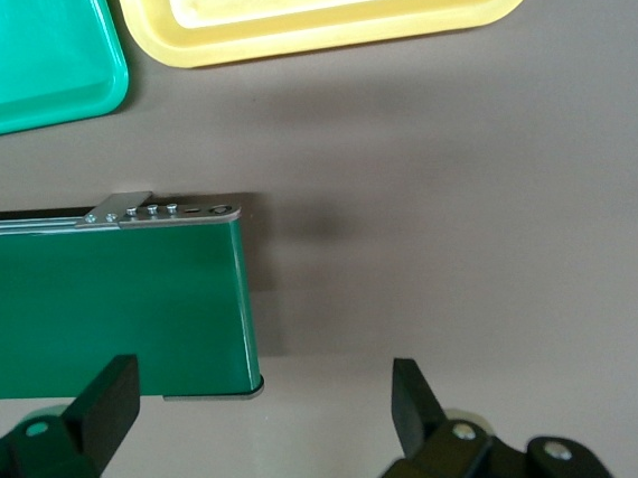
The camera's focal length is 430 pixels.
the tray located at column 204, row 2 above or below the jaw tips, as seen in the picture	above
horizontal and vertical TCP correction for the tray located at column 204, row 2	left by 5.4 cm, then up by 18.9 cm
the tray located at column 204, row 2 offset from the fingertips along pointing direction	16.2 cm
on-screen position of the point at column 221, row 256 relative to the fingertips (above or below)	above
